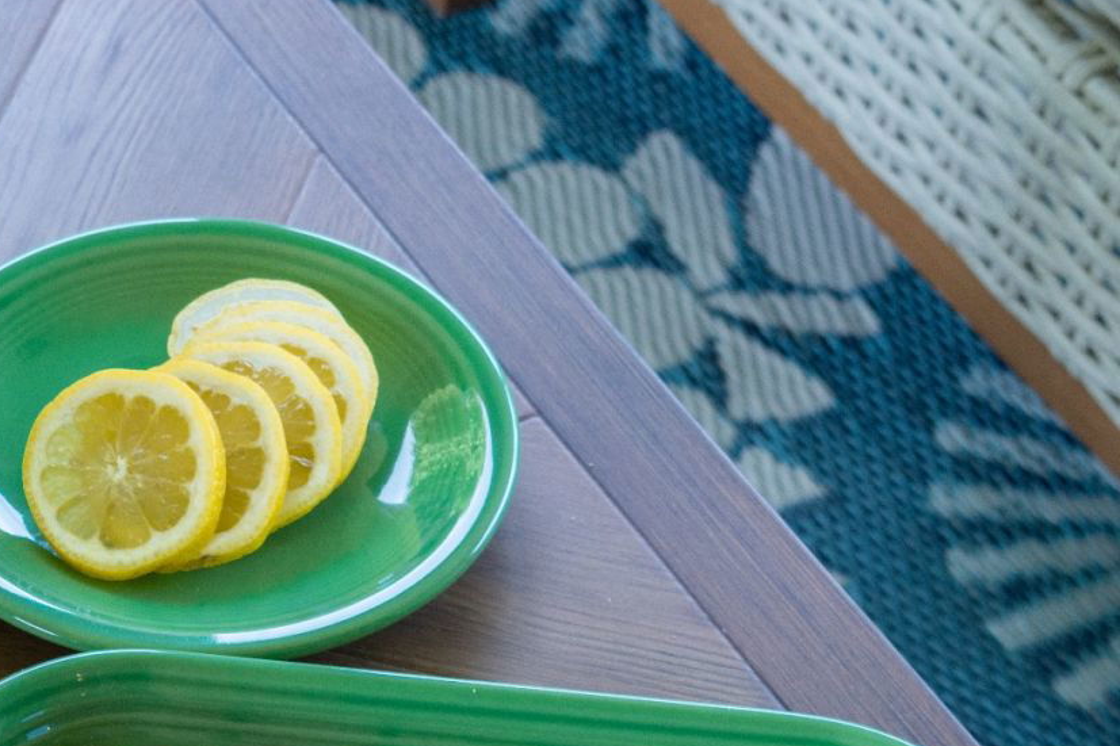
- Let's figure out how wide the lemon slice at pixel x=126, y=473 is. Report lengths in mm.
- Approximately 56 millimeters.
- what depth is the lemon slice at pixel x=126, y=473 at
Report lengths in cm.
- Somewhere near 84.4 centimeters.
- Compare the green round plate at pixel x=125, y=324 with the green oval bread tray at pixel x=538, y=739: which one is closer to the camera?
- The green oval bread tray is closer.
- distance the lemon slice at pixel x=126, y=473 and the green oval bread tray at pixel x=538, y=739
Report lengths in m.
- I'd say 0.144 meters.
